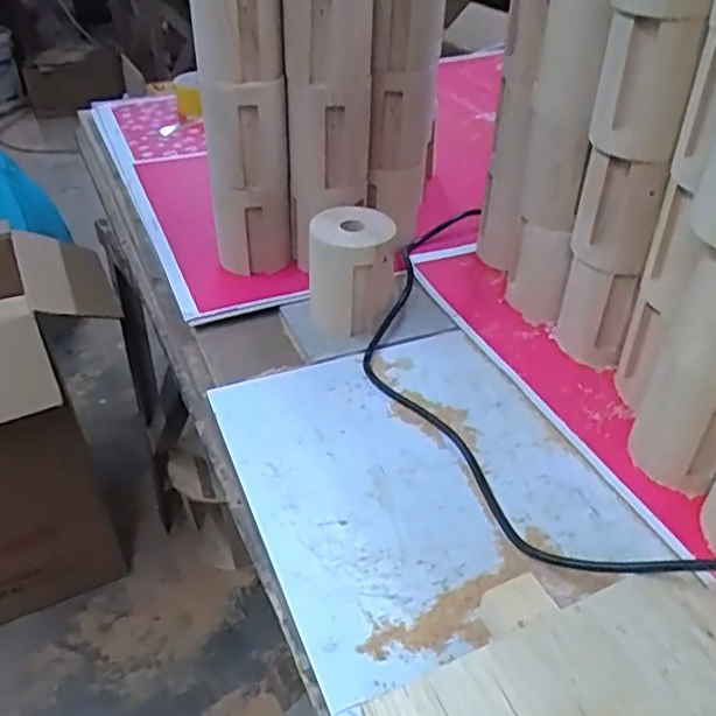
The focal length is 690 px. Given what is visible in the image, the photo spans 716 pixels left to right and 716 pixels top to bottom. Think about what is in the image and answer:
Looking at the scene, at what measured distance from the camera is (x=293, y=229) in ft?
2.428

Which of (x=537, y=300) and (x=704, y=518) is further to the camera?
(x=537, y=300)

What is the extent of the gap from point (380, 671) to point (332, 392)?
25.3 cm

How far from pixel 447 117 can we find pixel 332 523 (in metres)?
0.901

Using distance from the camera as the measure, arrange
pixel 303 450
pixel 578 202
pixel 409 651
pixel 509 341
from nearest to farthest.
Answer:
pixel 409 651
pixel 303 450
pixel 578 202
pixel 509 341

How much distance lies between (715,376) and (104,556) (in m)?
1.023

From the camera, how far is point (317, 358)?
64.3 cm

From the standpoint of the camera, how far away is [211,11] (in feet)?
2.093

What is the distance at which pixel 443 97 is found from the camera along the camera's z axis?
123.9 centimetres

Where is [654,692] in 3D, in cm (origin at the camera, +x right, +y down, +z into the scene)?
(16.0, 18.0, 37.2)

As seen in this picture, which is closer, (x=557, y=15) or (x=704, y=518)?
(x=704, y=518)

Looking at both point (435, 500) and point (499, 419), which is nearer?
point (435, 500)

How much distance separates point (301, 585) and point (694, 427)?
298 mm

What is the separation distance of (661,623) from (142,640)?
964 mm

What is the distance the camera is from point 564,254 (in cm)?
64.8

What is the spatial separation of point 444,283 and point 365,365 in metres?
0.174

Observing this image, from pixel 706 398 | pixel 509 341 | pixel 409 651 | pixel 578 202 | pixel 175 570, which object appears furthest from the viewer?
pixel 175 570

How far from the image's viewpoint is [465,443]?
561 millimetres

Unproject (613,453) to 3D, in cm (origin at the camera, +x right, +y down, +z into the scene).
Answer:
(20.3, 7.5, 54.9)

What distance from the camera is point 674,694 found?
371 mm

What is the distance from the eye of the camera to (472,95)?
1.266 m

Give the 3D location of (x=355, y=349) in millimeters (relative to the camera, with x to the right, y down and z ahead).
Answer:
(-3, -8, 652)

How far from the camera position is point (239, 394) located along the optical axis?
1.972 ft
